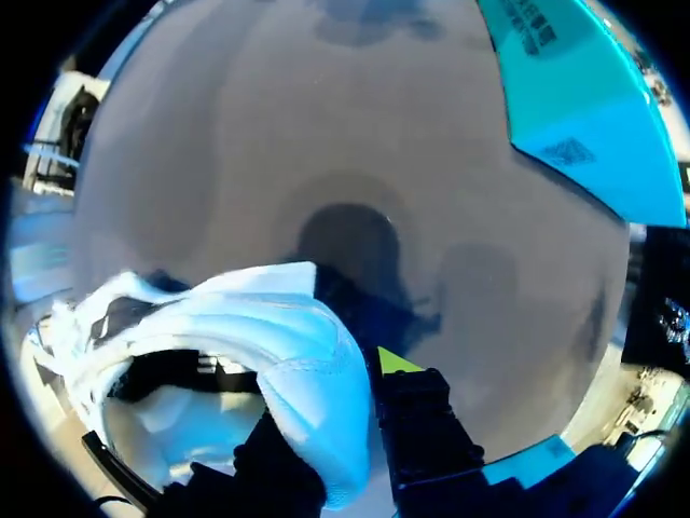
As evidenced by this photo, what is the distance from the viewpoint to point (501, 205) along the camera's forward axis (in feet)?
0.498

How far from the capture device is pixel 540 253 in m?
0.159

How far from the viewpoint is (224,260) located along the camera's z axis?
15.0 centimetres

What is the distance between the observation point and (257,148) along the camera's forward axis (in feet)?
0.456

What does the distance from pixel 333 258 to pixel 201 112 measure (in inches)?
7.13

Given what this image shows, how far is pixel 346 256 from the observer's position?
15.3 centimetres

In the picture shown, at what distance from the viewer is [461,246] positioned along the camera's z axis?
155 mm

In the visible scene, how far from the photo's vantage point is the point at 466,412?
18.1cm

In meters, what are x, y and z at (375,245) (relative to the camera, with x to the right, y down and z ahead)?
(0.011, -0.013, 0.153)

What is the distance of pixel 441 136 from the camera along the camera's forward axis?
143 mm

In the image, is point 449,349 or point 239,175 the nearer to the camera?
point 239,175

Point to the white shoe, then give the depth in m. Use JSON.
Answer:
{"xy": [307, 344], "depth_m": 0.080}

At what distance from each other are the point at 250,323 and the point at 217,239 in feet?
0.335

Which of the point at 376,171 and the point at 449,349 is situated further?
the point at 449,349

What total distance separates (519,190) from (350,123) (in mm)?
146

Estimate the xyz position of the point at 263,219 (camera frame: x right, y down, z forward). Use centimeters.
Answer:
(-6.8, -3.2, 14.7)

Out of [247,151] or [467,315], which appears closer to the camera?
[247,151]

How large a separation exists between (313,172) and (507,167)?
155 mm
